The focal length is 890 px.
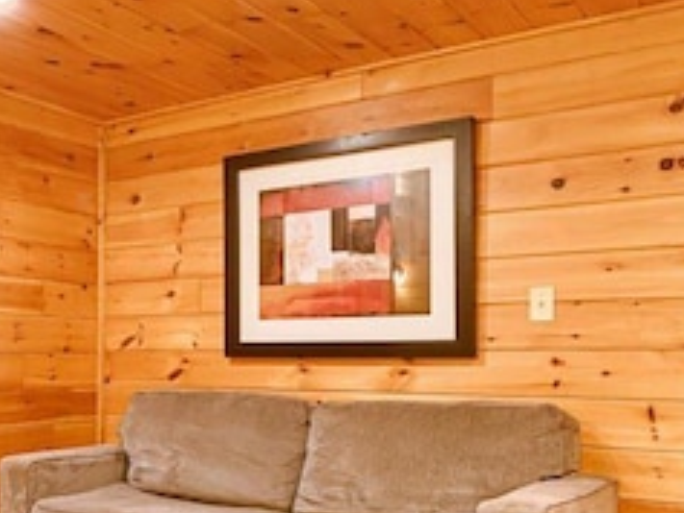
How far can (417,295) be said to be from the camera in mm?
3565

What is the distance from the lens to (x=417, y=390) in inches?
140

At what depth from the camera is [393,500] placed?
306 centimetres

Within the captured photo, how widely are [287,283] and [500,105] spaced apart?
1.07m

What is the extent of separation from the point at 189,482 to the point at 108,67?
172 centimetres

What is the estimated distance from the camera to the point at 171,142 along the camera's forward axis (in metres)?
4.20

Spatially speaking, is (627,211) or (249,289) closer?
(627,211)

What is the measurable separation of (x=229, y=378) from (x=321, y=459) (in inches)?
32.7

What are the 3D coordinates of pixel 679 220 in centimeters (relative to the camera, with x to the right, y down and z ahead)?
(107, -10, 324)

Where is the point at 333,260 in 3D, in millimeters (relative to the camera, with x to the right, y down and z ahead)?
(-53, 25, 3721)

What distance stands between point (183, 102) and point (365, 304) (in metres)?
1.31

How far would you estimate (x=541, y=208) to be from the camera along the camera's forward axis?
344cm

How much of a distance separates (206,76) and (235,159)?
1.30 feet

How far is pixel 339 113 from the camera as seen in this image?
3826 millimetres

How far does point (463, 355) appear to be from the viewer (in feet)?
11.4

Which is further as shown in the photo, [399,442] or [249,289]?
[249,289]

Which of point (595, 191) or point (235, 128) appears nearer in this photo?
point (595, 191)

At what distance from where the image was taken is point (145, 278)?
420 centimetres

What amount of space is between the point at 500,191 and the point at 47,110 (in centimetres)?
206

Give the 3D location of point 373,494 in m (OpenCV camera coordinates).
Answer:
(0.10, 0.83, 3.10)

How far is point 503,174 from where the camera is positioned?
11.5 feet
